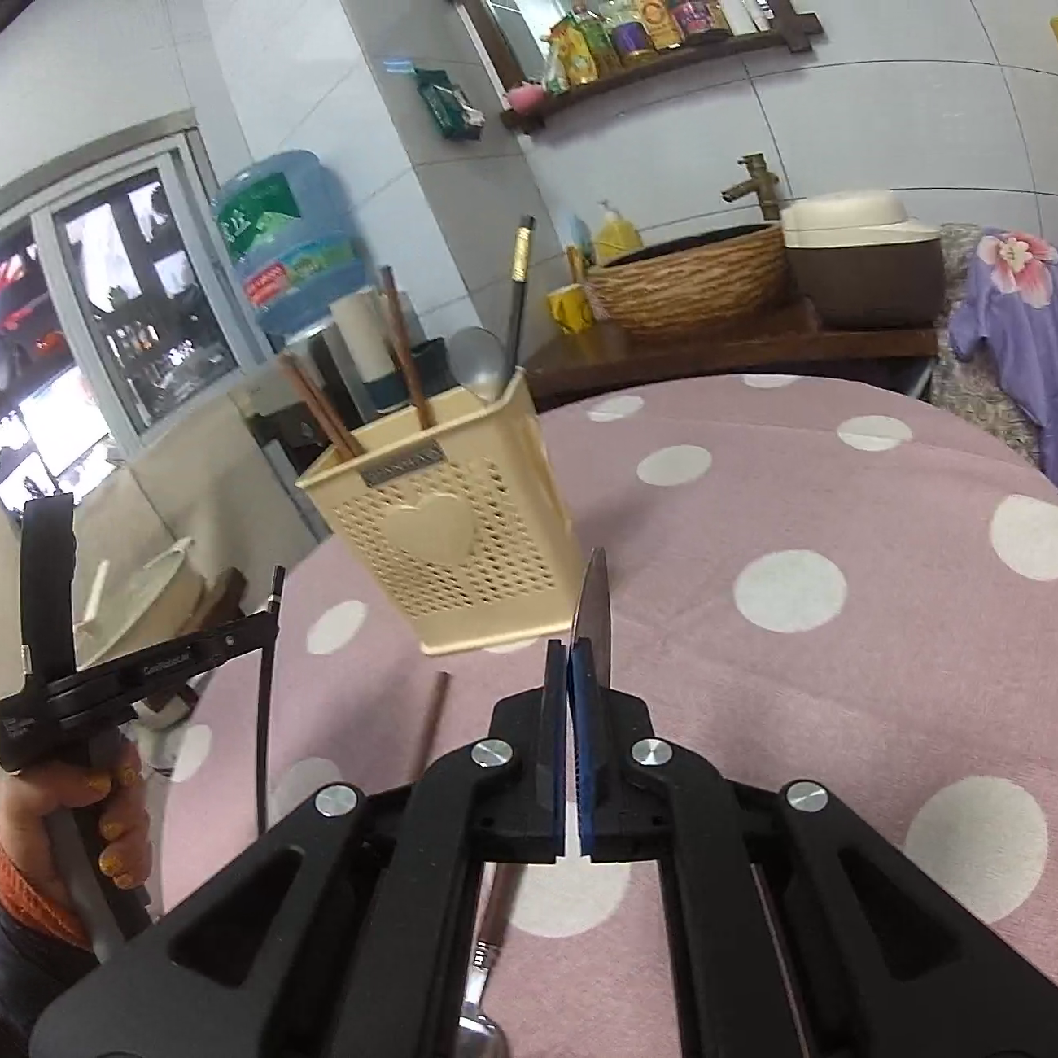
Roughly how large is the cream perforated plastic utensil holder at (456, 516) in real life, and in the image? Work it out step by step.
Real span ≈ 16.9 cm
Opposite edges: (404, 408), (481, 647)
Span in the image = √((481 − 404)² + (647 − 408)²) = 251 px
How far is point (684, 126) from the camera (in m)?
0.811
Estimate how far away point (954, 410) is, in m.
0.530
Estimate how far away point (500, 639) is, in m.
0.331
